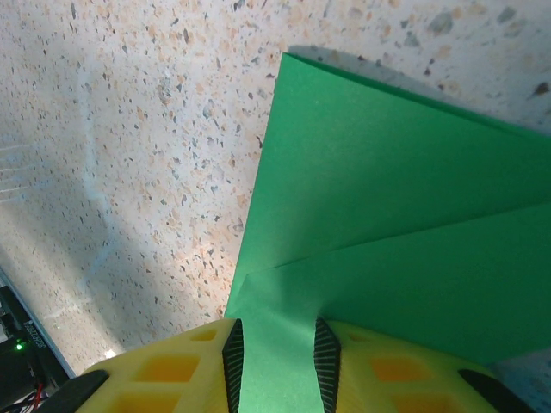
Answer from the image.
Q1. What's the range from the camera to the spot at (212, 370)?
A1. Its depth is about 0.063 meters.

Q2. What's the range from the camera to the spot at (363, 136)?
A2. Around 0.068 meters.

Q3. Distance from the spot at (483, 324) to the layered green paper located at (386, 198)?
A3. Roughly 0.030 meters in a straight line.

